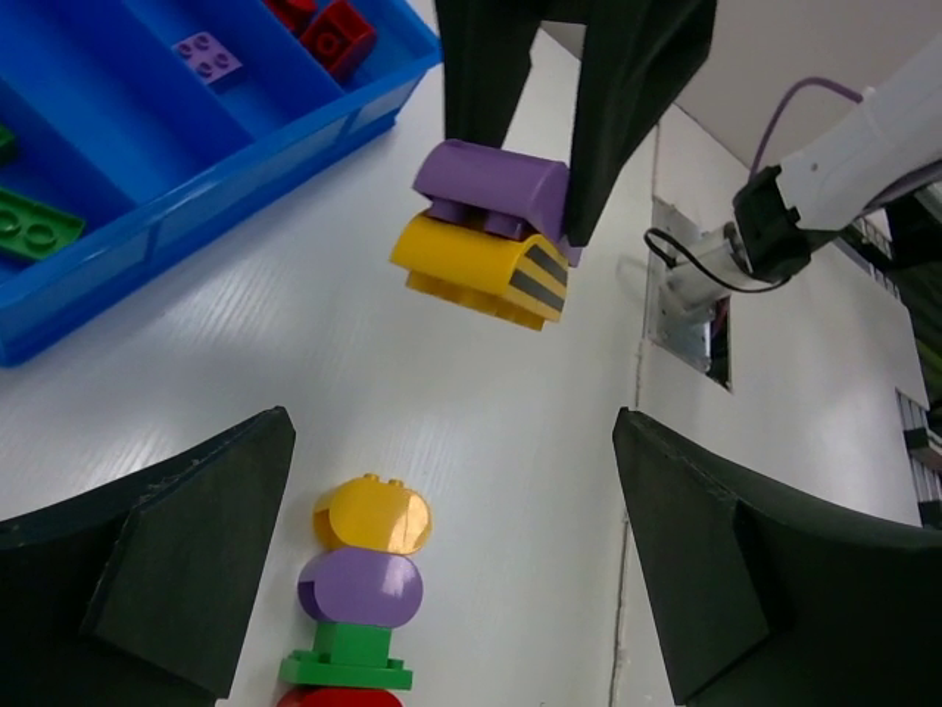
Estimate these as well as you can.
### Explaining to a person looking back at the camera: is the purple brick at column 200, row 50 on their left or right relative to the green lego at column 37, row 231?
Left

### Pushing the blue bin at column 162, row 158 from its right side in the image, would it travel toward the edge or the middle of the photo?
The edge

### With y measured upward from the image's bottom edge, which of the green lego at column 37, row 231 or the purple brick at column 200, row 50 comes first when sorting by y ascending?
The green lego

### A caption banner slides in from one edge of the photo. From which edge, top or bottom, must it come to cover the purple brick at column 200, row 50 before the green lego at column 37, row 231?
Top

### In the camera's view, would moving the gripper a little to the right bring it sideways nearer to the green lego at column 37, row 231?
No

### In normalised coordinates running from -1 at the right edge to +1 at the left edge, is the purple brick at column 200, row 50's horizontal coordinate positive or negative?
Positive

